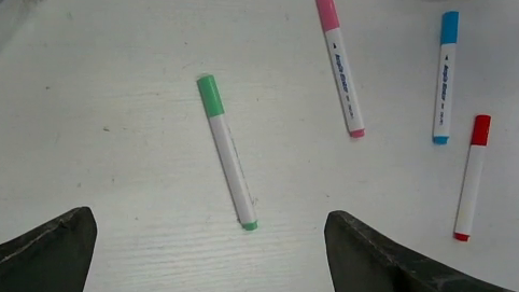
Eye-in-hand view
how far sideways is the pink marker near <325, 2> from the tool tip
Answer in millimetres. Use signs: + is left.
-87
What is the depth gap between the gripper fingertips and the pink marker near <325, 2>, along the approach direction only? Answer in millimetres.
244
Along the direction of approach, how far does the green marker near <206, 83> lie ahead of the tips? Answer in millimetres.
169
